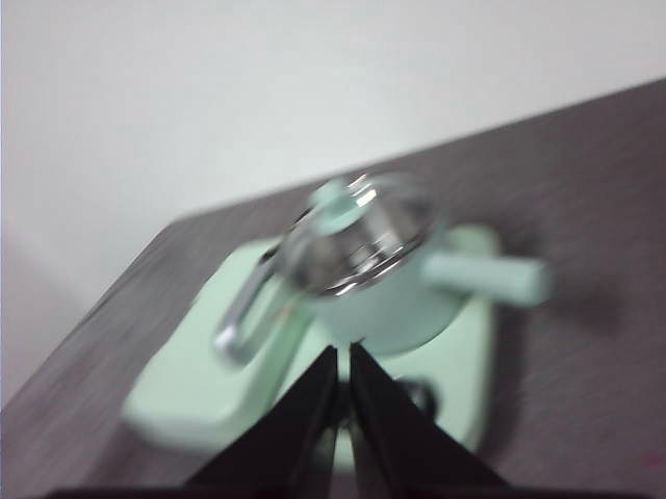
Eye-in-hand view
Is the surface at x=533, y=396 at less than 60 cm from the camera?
yes
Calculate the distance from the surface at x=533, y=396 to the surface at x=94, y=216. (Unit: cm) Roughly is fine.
115
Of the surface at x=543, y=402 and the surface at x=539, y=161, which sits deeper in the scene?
surface at x=539, y=161
